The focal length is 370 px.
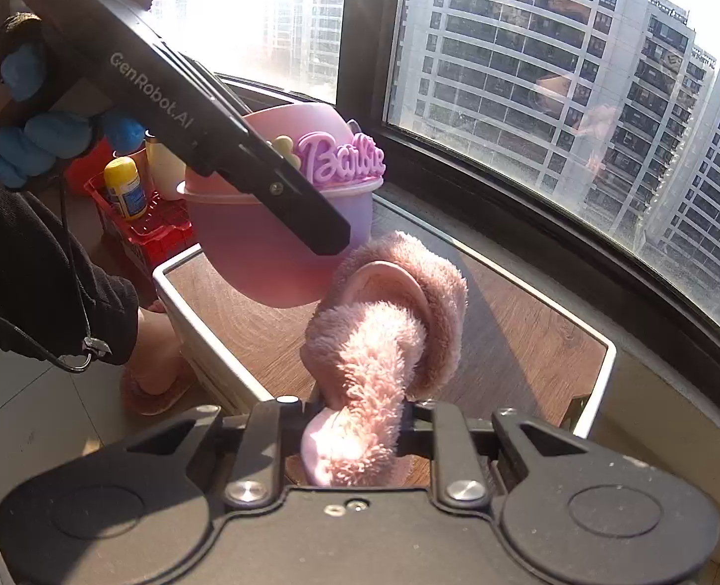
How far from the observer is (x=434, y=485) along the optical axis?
60 millimetres

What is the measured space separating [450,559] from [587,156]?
48.2cm

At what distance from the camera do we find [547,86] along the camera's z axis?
0.36 meters

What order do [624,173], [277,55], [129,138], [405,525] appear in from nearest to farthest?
[405,525]
[129,138]
[624,173]
[277,55]

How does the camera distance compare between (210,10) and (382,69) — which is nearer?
(382,69)

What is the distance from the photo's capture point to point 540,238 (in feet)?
1.42

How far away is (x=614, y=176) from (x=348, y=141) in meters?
0.38

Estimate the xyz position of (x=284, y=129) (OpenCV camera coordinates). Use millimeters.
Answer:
(-34, -73, 152)

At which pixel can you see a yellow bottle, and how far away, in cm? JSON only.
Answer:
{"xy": [125, 188], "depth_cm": 48.8}

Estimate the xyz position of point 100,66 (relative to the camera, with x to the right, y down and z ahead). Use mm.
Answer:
(-84, -74, 81)

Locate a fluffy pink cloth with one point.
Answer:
(390, 327)

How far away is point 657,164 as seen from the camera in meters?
0.32

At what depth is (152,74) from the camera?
8.9 centimetres

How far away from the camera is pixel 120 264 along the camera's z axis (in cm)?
59.3

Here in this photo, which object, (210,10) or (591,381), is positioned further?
(210,10)

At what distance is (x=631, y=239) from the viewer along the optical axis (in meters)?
0.38

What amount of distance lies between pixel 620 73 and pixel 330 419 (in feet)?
1.52

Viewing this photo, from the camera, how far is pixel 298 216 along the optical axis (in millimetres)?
144

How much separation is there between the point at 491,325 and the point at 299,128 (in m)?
0.24

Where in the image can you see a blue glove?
(43, 133)
